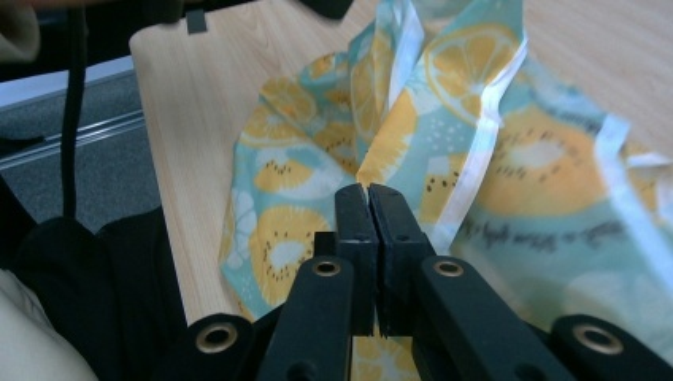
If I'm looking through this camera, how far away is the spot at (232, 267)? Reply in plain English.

The spot at (232, 267) has a depth from the camera of 0.201 m.

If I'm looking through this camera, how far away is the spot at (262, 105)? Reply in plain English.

The spot at (262, 105) has a depth from the camera of 0.278 m.

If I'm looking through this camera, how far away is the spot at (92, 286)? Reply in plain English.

The spot at (92, 286) has a depth from the camera of 0.281 m.

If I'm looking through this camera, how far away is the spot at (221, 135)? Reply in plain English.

The spot at (221, 135) has a depth from the camera of 0.281 m.

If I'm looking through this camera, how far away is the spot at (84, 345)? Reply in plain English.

The spot at (84, 345) has a depth from the camera of 0.255 m.

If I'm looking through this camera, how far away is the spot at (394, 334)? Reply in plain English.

The spot at (394, 334) has a depth from the camera of 0.080 m.

